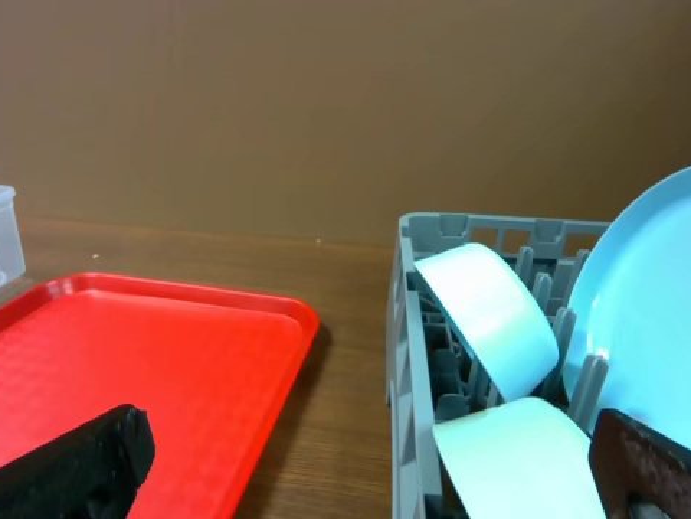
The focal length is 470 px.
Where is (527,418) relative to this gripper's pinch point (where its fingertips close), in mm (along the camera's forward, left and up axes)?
(101, -74, -33)

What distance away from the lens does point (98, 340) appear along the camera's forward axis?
1.419 ft

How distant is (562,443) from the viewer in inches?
7.14

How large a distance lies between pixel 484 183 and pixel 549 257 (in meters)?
0.16

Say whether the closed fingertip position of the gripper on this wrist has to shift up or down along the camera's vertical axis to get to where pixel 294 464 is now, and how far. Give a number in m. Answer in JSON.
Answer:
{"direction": "down", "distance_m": 0.103}

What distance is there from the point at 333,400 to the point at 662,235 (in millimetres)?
272

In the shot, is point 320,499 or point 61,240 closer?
point 320,499

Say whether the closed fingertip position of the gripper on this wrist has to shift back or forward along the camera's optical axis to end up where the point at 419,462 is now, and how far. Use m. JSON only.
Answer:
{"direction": "forward", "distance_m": 0.095}

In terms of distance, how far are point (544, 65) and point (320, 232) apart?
347mm

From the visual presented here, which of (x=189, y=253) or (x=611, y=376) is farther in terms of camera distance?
(x=189, y=253)

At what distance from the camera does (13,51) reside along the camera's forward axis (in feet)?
2.01

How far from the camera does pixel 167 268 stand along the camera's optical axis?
0.57 meters

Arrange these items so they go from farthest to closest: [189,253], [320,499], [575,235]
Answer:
[189,253] → [575,235] → [320,499]

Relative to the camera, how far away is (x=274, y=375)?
0.39 meters

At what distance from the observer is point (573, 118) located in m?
0.54

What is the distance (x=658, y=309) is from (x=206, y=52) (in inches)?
21.59

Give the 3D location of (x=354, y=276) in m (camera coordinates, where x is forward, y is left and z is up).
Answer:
(0.562, -0.012, -0.020)

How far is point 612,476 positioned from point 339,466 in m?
0.26

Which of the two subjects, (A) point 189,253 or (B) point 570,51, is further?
(A) point 189,253

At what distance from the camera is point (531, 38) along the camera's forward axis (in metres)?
0.52

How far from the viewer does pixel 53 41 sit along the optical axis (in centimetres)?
59.8

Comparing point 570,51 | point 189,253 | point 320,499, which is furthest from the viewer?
point 189,253

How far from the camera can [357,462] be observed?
1.039 ft

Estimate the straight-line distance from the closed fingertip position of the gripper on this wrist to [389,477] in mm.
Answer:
239

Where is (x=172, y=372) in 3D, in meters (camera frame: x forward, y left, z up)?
(0.393, 0.143, -0.094)

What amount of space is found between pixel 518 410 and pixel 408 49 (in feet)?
1.50

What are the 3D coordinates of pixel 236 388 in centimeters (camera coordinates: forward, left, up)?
(37.7, 8.6, -10.3)
